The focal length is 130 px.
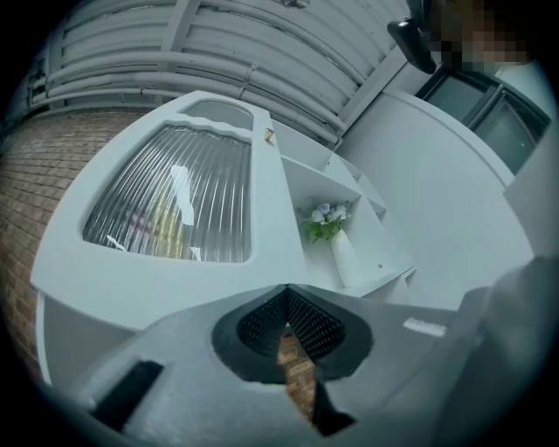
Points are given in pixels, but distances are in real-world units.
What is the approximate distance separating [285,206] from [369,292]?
226mm

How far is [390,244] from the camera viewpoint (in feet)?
1.223

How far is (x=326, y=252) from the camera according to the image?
0.516 meters

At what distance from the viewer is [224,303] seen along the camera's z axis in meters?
0.071

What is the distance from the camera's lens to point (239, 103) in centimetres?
35.9

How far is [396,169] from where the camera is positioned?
810 mm

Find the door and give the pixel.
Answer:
(174, 192)

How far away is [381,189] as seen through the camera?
3.032ft

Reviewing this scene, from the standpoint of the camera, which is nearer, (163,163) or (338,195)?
(163,163)

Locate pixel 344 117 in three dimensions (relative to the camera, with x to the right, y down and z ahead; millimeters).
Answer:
(694, -1151, 1144)

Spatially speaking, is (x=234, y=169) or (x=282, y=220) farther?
(x=234, y=169)

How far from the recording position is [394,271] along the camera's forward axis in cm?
32.4

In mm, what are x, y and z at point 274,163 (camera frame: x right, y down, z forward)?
(-12, -100, 215)

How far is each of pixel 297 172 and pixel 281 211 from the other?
23.1 centimetres

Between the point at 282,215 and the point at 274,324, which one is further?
the point at 282,215

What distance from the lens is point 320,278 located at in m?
0.446

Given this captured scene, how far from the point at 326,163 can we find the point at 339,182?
0.328 metres
